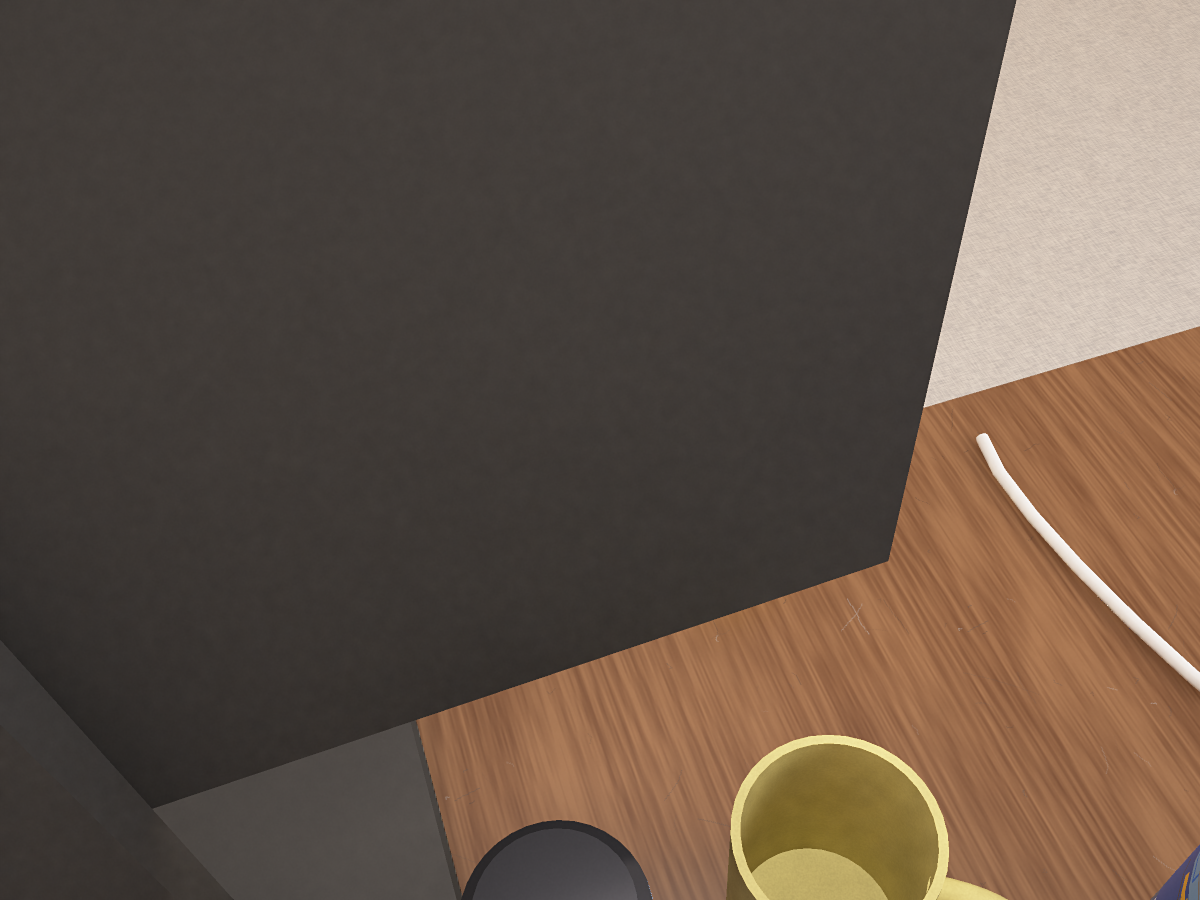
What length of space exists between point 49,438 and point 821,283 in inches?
7.41

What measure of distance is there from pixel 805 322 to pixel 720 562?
0.104m

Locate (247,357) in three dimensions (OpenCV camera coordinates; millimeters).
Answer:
(-78, -20, 254)

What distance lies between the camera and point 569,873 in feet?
1.030

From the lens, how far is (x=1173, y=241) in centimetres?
199.4

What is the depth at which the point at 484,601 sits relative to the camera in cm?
35.3

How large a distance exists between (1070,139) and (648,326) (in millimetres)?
2173

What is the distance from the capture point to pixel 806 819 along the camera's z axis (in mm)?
422

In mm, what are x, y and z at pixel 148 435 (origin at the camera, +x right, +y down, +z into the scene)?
(-102, -3, 261)

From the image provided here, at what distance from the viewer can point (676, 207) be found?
0.865 ft

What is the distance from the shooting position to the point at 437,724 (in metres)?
0.492

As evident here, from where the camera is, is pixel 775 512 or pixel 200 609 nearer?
pixel 200 609

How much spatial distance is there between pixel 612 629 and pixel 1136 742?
0.234 m

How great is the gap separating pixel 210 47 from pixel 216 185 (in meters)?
0.028

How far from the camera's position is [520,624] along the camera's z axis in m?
0.369

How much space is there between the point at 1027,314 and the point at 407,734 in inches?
65.44

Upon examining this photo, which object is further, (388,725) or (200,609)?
(388,725)

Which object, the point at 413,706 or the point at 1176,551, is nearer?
the point at 413,706

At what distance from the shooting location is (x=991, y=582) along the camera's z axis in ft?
1.706

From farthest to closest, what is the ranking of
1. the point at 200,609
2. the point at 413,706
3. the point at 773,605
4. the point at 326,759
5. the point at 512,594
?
the point at 773,605, the point at 326,759, the point at 413,706, the point at 512,594, the point at 200,609

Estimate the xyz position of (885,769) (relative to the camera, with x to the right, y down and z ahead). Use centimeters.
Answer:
(9.3, 10.4, 37.4)

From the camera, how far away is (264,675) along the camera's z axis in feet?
1.125

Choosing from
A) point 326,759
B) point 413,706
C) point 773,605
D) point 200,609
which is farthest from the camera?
point 773,605
